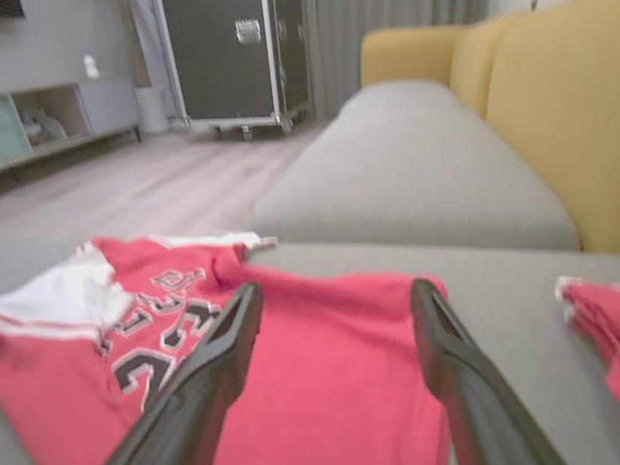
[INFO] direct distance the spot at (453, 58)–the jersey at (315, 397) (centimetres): 260.5
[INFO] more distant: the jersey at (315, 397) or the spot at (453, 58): spot at (453, 58)
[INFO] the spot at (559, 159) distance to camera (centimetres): 69.5
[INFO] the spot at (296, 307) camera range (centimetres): 29.0
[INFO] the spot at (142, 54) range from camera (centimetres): 310.9
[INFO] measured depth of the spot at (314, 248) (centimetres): 43.7
